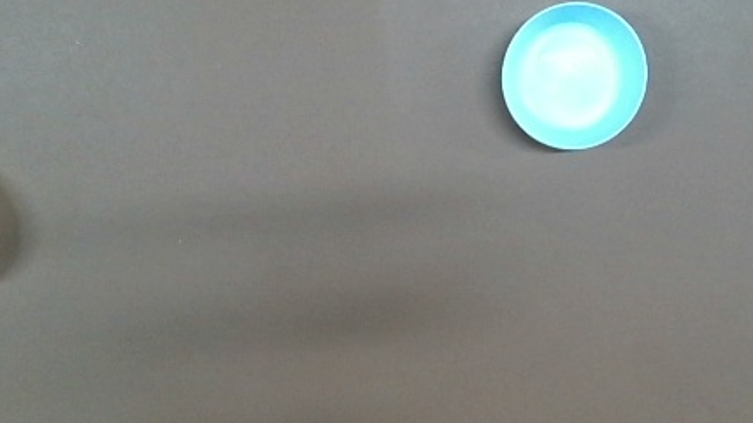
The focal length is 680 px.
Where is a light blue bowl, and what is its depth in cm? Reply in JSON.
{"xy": [574, 62], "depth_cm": 59.9}
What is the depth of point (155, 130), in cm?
63.7
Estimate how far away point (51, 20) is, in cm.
61.8
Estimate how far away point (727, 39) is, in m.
0.596
